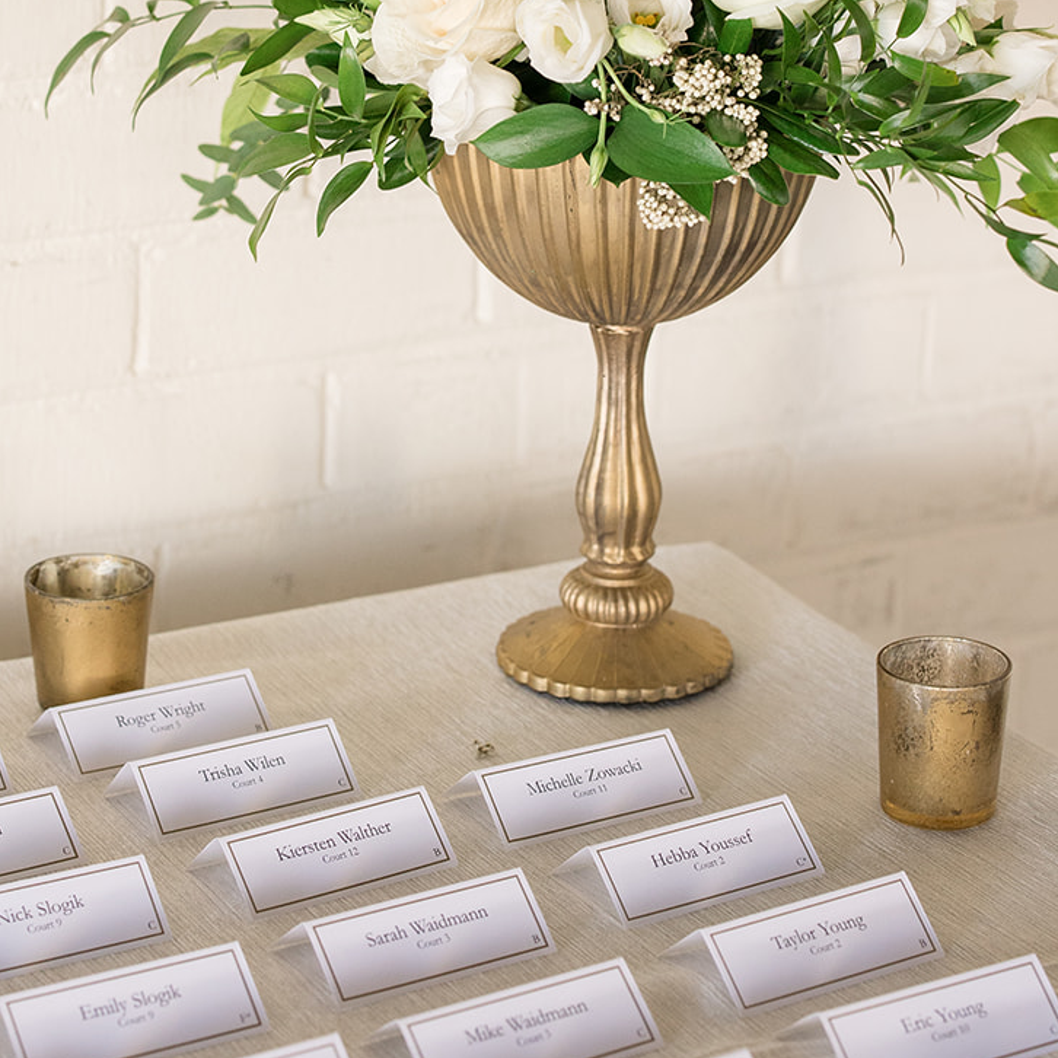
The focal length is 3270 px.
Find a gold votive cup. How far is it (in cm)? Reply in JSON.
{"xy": [942, 727], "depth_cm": 122.4}
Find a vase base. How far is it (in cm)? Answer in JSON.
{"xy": [615, 657], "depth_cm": 134.7}
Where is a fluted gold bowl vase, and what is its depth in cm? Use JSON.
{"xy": [617, 467], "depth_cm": 135.7}
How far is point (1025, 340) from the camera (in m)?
1.680
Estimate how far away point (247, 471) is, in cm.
151.1
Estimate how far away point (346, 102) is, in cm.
124.8
